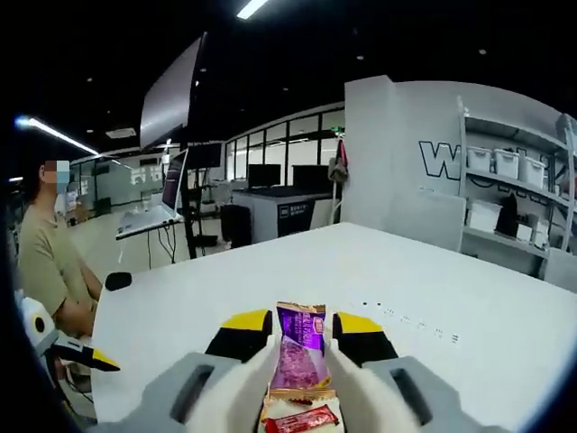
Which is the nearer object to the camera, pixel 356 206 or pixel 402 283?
pixel 402 283

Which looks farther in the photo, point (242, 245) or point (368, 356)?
point (242, 245)

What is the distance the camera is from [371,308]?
37.9 cm

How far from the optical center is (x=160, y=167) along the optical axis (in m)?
4.24

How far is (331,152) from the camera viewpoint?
347.4 cm

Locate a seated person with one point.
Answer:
(50, 262)

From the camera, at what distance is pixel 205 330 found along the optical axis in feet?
0.95

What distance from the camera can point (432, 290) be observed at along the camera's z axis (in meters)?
0.42

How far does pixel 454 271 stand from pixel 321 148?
3.56 m

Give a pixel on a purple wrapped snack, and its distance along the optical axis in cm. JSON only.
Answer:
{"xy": [299, 347], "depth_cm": 10.8}

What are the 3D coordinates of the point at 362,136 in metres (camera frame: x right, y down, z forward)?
(0.872, -1.250, 2.321)

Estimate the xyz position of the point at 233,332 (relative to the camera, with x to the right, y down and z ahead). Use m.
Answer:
(-0.030, 0.048, 0.074)

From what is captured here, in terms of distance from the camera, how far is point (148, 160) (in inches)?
156.34

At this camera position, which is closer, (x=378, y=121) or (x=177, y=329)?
(x=177, y=329)

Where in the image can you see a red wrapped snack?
(302, 420)

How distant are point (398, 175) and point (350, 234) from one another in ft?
6.04

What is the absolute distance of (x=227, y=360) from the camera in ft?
0.17

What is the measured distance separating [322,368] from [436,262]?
69.9 cm

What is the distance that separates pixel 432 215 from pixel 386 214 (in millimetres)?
1555

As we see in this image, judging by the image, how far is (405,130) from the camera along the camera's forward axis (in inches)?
79.83
